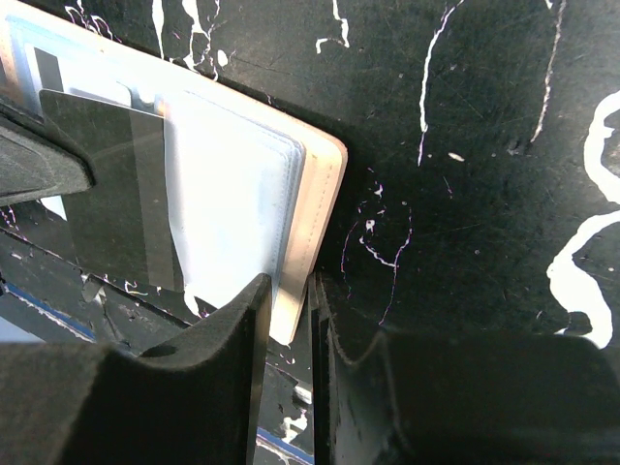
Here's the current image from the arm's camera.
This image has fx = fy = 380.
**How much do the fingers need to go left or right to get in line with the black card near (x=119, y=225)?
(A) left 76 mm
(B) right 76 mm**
(A) left 76 mm

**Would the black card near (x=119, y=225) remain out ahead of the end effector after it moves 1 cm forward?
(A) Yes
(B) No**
(A) Yes

